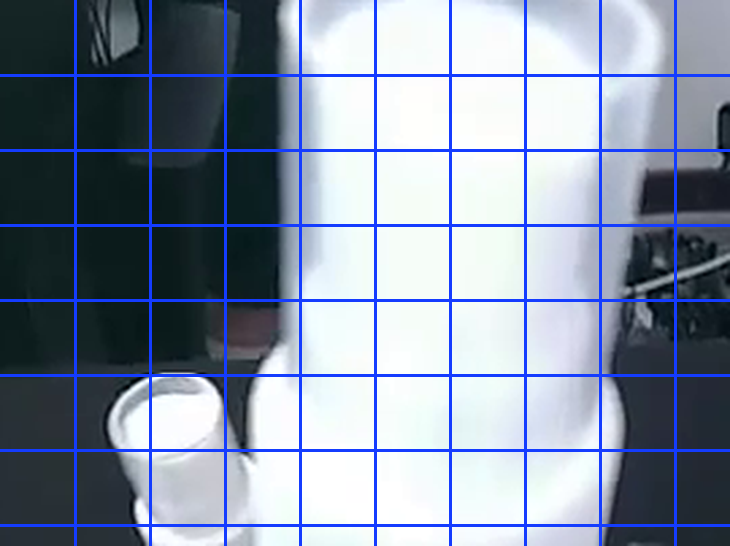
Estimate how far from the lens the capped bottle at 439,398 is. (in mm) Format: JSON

{"answer_mm": 83}

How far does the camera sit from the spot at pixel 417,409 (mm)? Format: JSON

{"answer_mm": 84}

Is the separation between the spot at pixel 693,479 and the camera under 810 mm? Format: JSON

{"answer": true}

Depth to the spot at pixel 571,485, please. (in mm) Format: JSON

{"answer_mm": 90}

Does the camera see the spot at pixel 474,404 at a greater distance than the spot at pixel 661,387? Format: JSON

{"answer": false}

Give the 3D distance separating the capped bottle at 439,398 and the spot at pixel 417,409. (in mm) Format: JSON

{"answer_mm": 2}

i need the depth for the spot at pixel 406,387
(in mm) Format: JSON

{"answer_mm": 84}

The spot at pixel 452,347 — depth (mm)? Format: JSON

{"answer_mm": 81}

